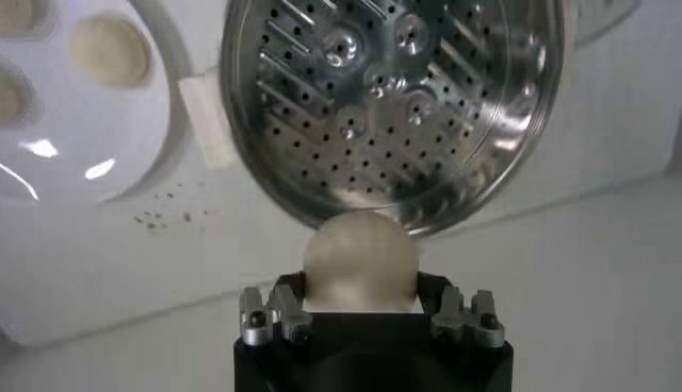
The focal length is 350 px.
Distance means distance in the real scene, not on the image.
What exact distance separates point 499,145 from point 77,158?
1.740ft

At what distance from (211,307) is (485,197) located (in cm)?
46.7

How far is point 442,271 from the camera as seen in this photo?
558mm

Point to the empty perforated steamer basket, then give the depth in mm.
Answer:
(266,96), 354 mm

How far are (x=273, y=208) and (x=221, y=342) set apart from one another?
0.21 meters

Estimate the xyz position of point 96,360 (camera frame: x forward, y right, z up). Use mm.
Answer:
(528, -375, -242)

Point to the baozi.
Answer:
[357,259]

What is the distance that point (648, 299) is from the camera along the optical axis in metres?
0.43

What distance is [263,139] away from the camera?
367 millimetres

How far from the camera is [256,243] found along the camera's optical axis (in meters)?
0.57

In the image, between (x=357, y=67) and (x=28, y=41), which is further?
(x=28, y=41)

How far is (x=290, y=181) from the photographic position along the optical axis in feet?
1.27

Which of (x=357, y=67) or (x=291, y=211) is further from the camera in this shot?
(x=357, y=67)

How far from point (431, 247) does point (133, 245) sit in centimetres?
48.1

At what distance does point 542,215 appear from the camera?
629 mm

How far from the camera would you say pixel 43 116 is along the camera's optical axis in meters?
0.45

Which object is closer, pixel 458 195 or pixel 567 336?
pixel 458 195

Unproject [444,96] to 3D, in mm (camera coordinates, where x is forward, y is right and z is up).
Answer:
(382, 108, 112)

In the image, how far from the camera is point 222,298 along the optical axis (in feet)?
1.97
